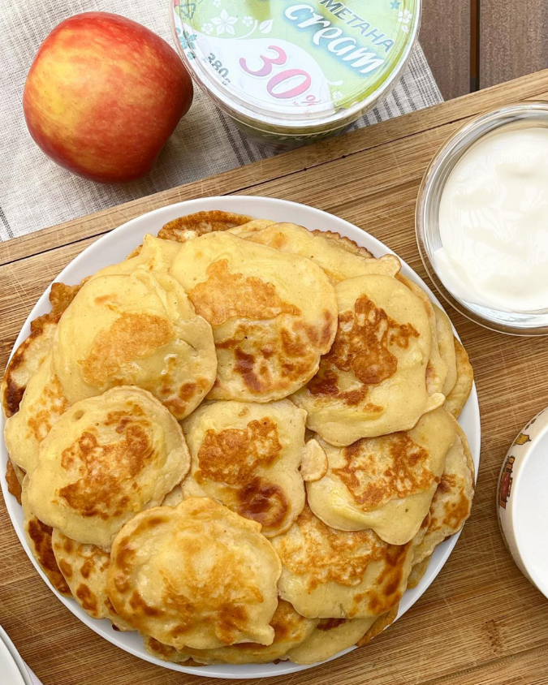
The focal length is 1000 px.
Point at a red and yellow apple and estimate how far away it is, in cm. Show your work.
Position in the image: (105, 96)
Endpoints: (104, 12), (105, 183)
Size in the image = √((105 − 104)² + (183 − 12)²) = 171 px
Real size ≈ 8.9 cm
Distance = focal length × real size / size in the image = 1000 × 8.9 / 171 = 52.0 cm
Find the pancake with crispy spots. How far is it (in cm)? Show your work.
Position in the image: (195, 575)
Endpoints: (112, 553), (276, 600)
Size in the image = √((276 − 112)² + (600 − 553)²) = 171 px
Real size ≈ 7.4 cm
Distance = focal length × real size / size in the image = 1000 × 7.4 / 171 = 43.3 cm
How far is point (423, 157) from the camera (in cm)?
54.4
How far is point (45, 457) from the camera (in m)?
0.435
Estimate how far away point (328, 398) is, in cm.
45.0
